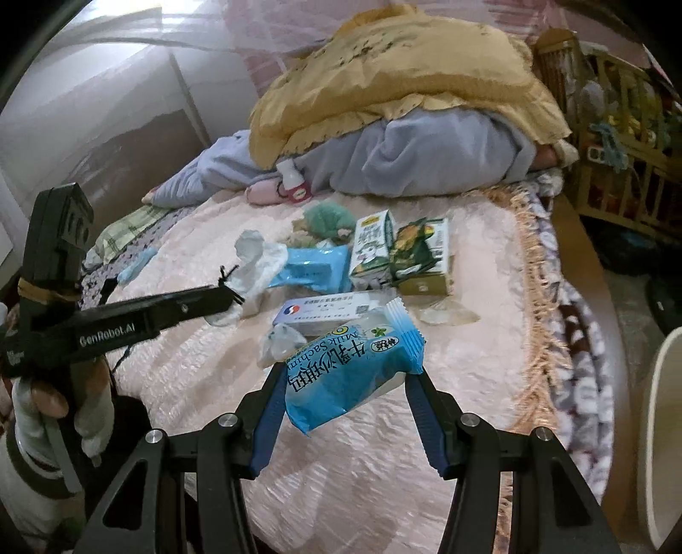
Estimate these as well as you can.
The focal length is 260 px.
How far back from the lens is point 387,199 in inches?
16.8 inches.
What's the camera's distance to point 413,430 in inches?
6.3 inches.
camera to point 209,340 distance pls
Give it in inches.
12.7 inches.
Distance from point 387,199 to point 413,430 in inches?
14.8 inches.
